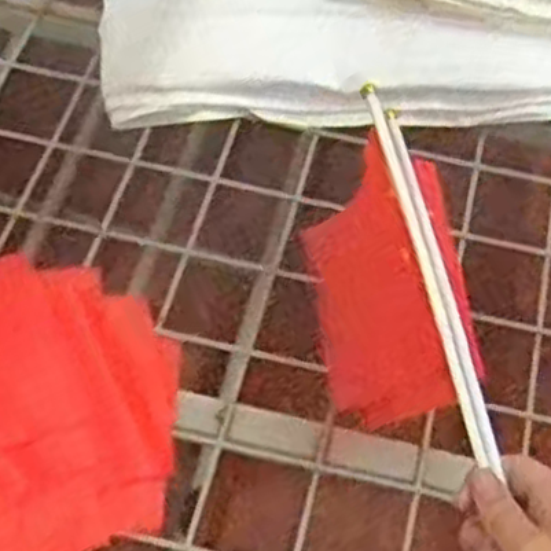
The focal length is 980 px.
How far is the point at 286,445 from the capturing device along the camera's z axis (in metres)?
0.65

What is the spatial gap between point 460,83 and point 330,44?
106 mm

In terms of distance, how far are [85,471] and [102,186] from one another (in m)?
0.23

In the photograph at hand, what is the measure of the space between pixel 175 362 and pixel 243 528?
0.390 feet

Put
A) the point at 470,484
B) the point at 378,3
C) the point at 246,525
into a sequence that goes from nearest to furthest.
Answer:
1. the point at 470,484
2. the point at 246,525
3. the point at 378,3

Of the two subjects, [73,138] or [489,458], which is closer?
[489,458]

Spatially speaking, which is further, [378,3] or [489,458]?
[378,3]

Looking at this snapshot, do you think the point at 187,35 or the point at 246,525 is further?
the point at 187,35

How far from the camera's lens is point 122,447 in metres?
0.62

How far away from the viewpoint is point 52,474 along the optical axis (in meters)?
0.61

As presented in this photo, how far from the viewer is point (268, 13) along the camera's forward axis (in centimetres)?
74.8

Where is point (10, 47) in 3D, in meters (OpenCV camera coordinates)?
(-0.217, -0.187, 0.814)

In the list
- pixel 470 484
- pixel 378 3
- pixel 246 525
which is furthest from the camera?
pixel 378 3

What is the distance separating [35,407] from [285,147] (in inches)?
10.62

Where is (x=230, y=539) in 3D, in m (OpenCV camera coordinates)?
(-0.027, 0.162, 0.629)

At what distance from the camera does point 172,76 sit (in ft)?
2.48

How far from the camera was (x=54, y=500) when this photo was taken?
0.61 m

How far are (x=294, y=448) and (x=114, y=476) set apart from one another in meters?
0.11

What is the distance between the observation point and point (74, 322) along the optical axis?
659 mm

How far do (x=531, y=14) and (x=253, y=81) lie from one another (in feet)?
0.72

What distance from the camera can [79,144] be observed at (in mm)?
763

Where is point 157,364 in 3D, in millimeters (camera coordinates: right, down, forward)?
(-77, 58, 664)

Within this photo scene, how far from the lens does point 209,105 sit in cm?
75.3
